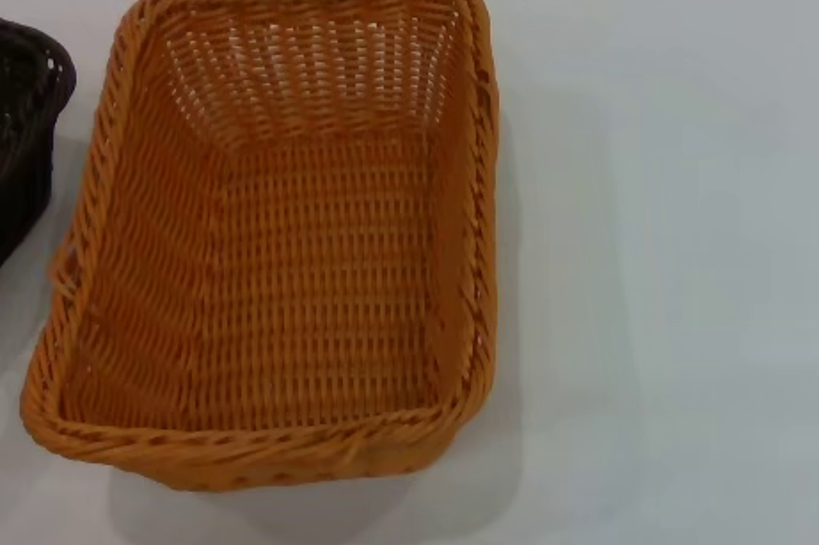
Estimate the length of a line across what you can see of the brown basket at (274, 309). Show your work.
Actual size ≈ 18.2 cm
Edge pixels: (75, 218), (492, 242)
Size in pixels = sqrt((492 - 75)^2 + (242 - 218)^2) = 418 px
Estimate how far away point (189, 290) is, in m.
0.540
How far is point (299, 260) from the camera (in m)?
0.561
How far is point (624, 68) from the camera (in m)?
0.638
